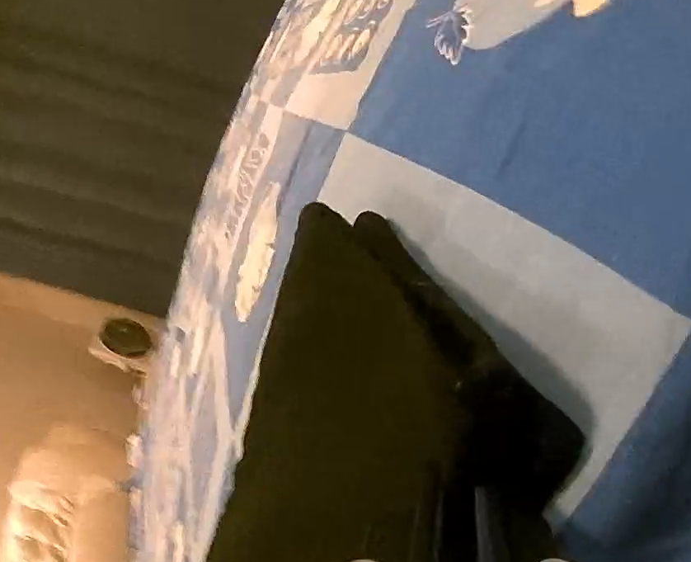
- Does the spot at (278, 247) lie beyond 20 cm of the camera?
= yes
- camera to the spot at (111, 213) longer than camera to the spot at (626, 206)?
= yes
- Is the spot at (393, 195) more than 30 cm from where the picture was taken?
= no
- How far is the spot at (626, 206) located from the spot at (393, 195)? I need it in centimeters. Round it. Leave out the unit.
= 11
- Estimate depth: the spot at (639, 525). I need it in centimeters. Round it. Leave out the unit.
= 7
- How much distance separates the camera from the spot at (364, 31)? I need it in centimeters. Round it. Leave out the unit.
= 33
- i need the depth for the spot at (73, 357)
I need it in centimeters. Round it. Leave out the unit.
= 285
